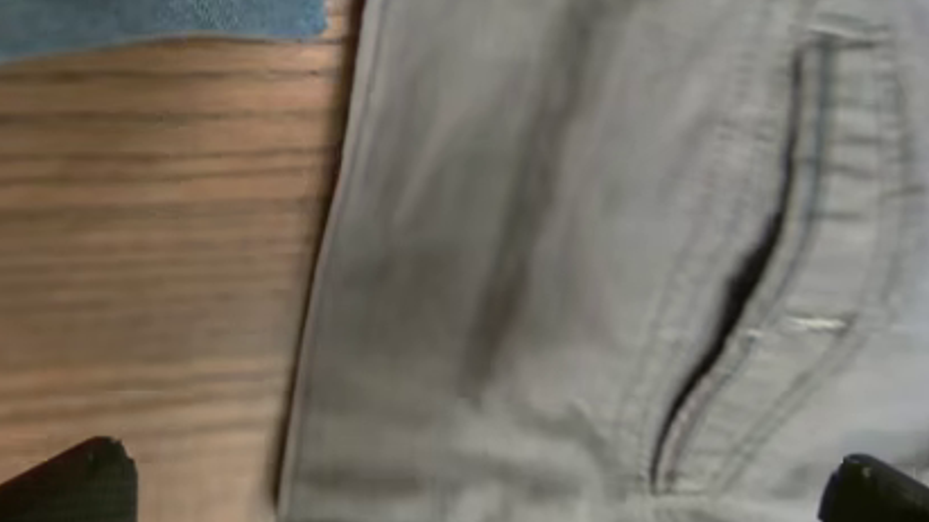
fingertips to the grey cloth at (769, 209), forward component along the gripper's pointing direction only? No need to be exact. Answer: 11cm
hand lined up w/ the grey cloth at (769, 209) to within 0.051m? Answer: No
